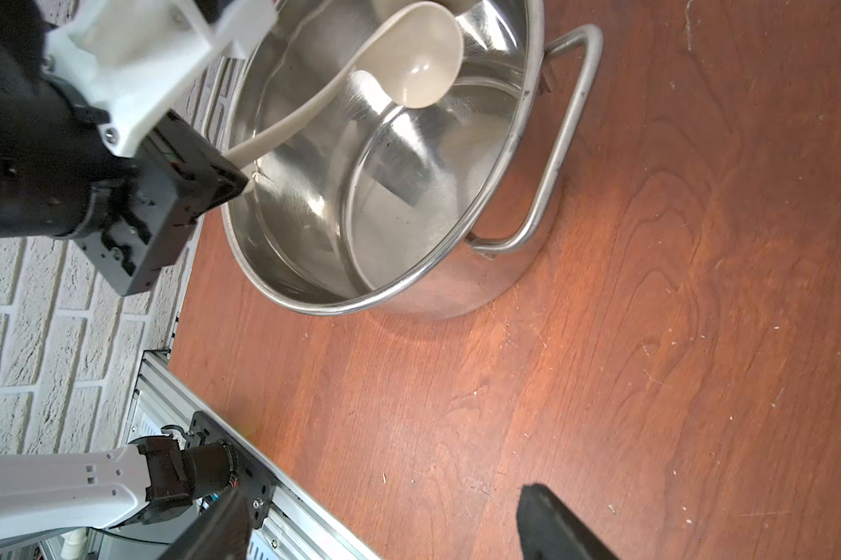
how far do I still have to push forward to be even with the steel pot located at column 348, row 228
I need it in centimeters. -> 36.5 cm
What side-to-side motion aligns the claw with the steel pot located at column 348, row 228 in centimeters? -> Left: 5.1 cm
